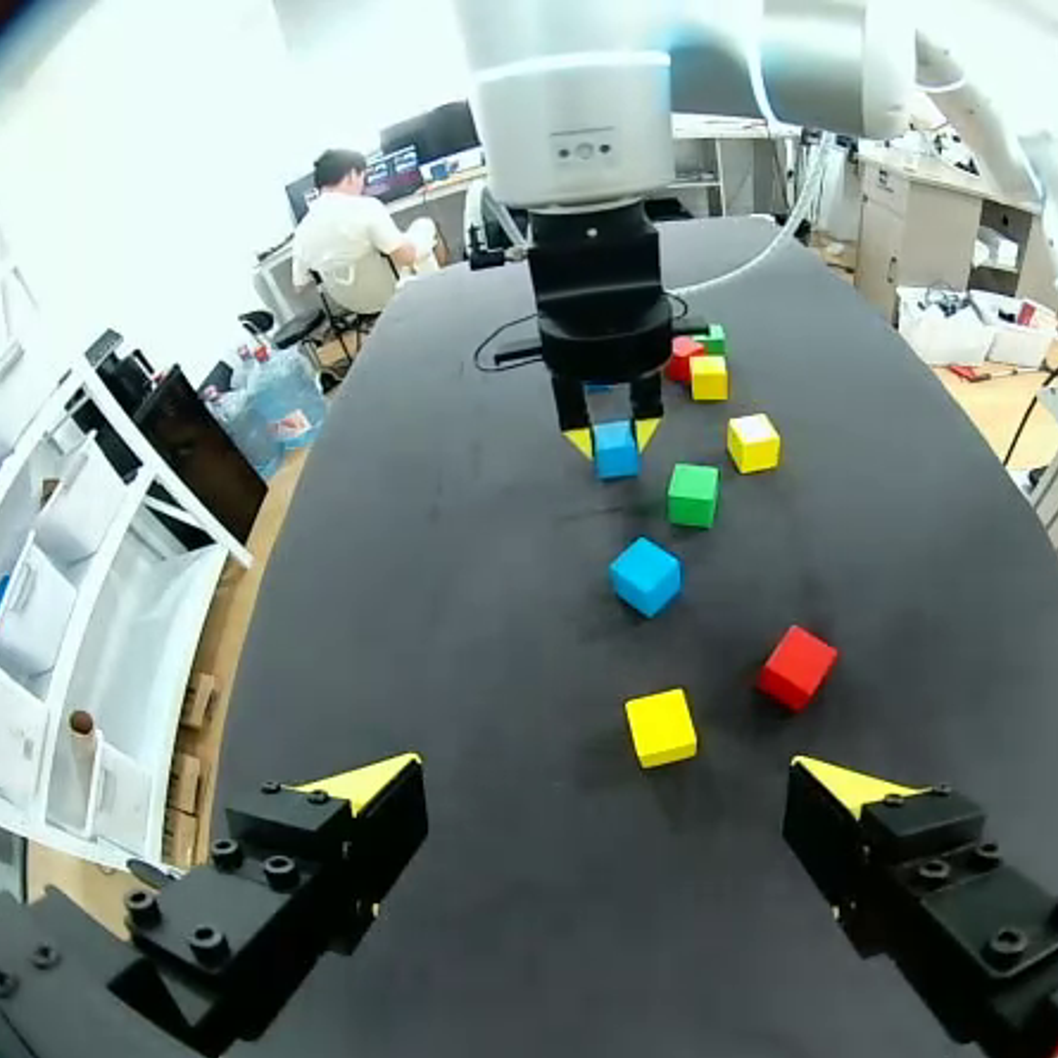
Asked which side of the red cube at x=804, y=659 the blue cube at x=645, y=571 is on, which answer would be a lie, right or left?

Right.

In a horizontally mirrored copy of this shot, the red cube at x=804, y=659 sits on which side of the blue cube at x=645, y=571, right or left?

Left.

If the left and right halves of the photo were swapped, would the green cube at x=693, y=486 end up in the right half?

No.

